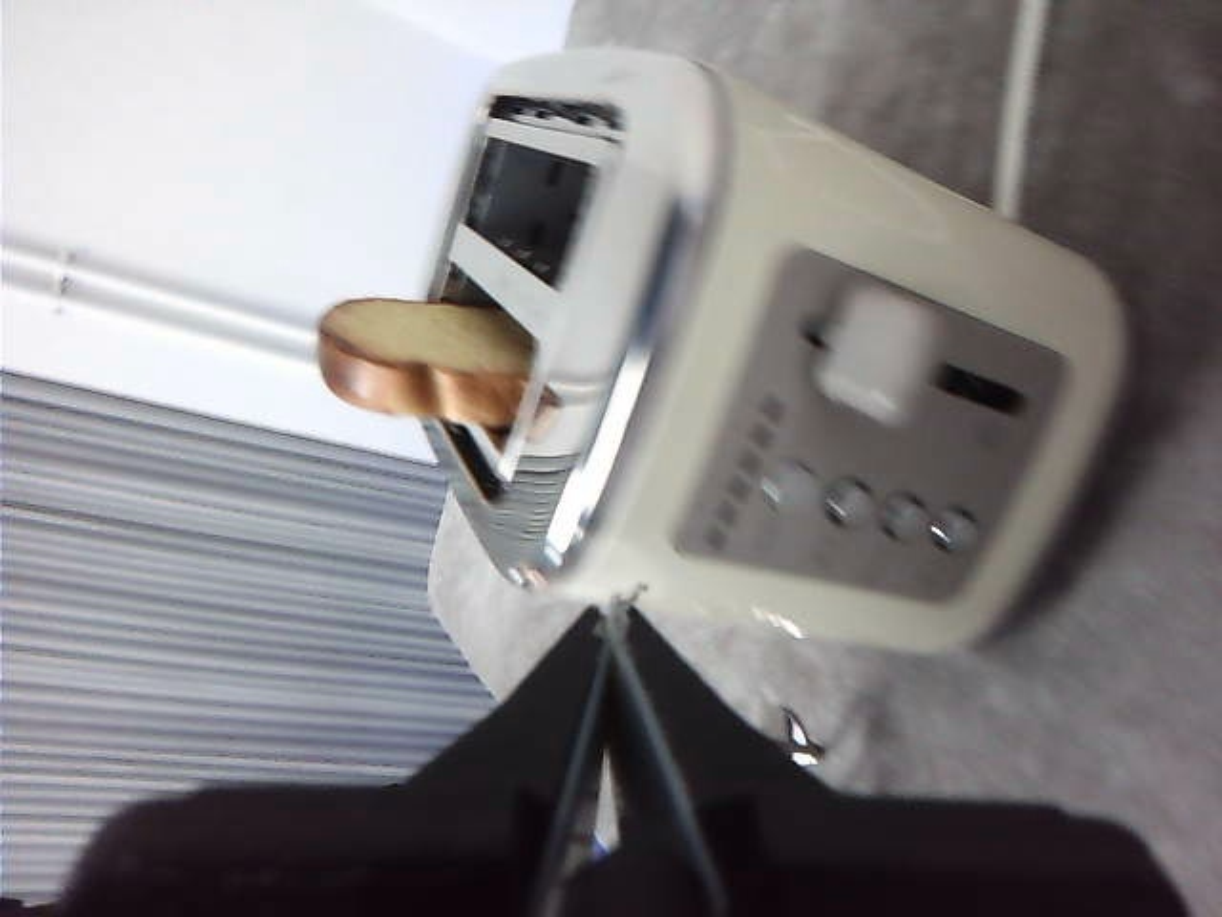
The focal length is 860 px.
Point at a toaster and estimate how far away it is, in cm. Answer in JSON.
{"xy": [816, 402], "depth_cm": 22.1}
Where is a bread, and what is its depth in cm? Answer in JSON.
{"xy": [447, 362], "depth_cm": 28.0}
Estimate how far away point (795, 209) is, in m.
0.205
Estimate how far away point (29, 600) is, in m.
1.208
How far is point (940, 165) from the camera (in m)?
0.378
